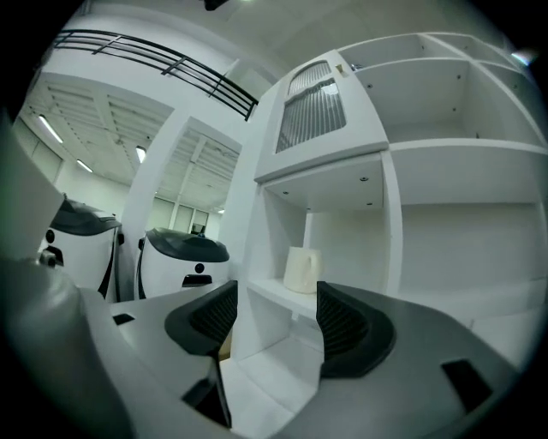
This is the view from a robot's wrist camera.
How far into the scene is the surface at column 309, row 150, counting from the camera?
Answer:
8.9 inches.
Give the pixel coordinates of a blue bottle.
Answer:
This image doesn't seem to have a blue bottle in it.
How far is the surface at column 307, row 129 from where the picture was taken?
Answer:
I'd say 9.8 inches.
